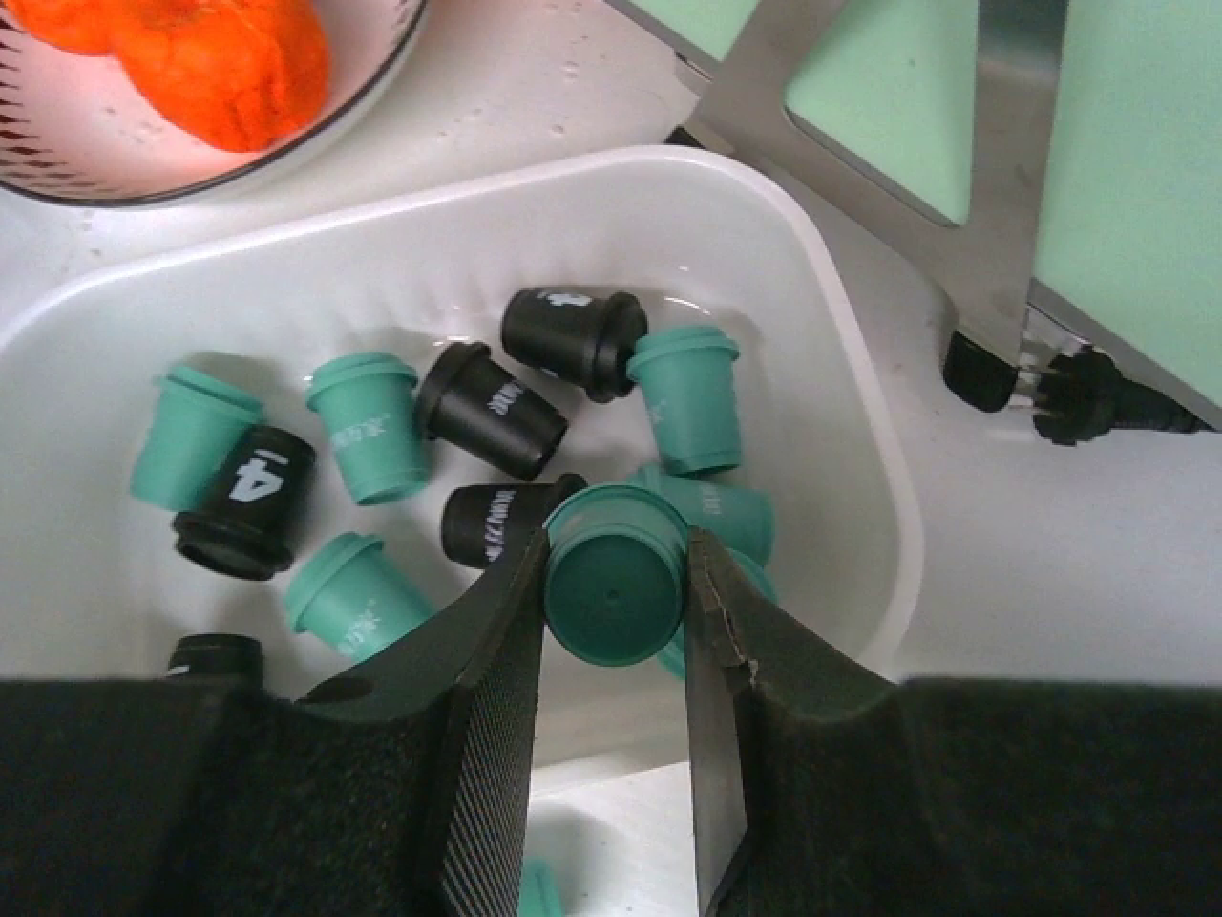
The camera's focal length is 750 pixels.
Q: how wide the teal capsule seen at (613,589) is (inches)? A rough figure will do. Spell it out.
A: one inch
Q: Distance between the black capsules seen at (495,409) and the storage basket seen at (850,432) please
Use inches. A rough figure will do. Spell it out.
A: four inches
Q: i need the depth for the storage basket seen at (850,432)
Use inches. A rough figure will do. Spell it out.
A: eight inches
